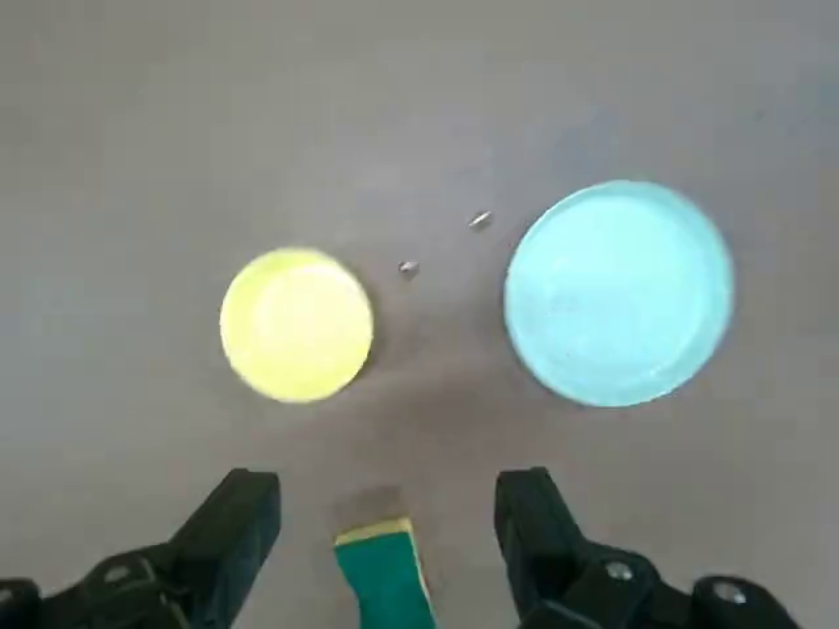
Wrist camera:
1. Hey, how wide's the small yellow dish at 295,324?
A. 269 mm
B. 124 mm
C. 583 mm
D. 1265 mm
B.
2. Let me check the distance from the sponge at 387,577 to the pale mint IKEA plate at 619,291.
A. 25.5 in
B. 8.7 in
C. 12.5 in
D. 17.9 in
C.
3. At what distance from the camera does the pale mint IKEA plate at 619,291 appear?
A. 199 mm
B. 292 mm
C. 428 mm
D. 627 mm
C.
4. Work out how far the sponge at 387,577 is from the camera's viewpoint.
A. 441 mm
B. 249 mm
A.
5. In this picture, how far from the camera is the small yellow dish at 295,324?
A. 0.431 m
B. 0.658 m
A.
